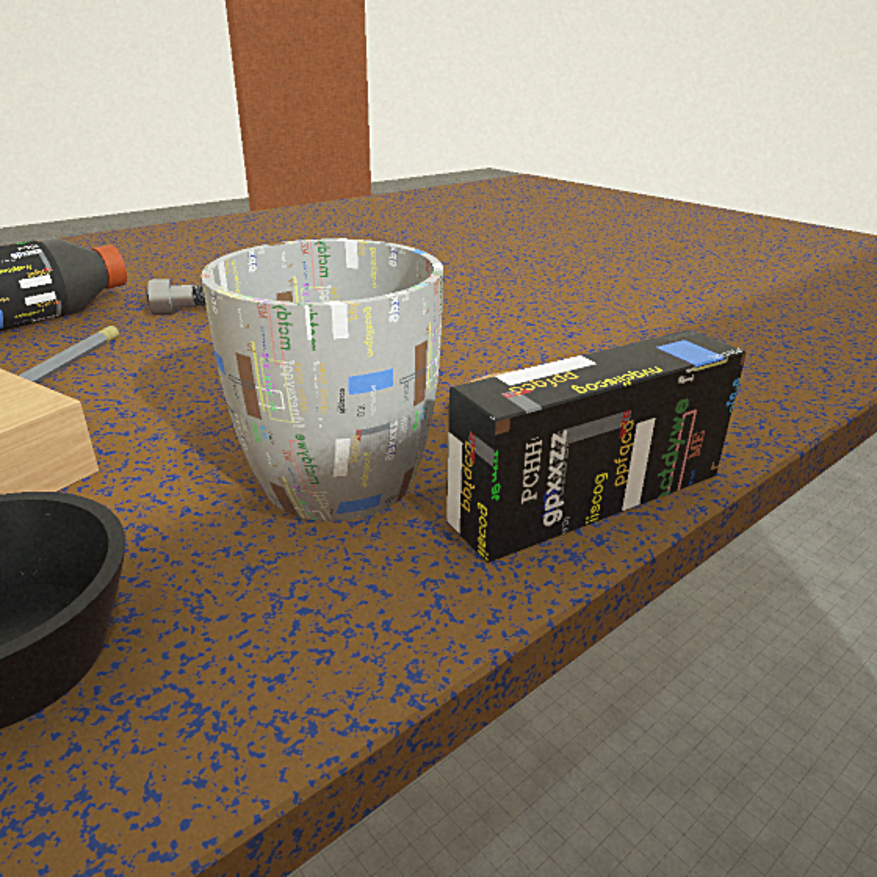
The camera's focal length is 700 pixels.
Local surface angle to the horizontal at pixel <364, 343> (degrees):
89°
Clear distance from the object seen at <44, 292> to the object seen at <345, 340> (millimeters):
243 mm
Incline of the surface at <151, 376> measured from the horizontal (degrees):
0°
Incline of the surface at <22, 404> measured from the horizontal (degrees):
0°
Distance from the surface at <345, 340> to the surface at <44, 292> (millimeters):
330 mm
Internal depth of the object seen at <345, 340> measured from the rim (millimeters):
88 mm
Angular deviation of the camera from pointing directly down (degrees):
61°
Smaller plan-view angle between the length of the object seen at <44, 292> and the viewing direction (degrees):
42°
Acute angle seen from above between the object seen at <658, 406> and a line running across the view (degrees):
30°
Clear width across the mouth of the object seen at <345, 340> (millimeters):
84 mm
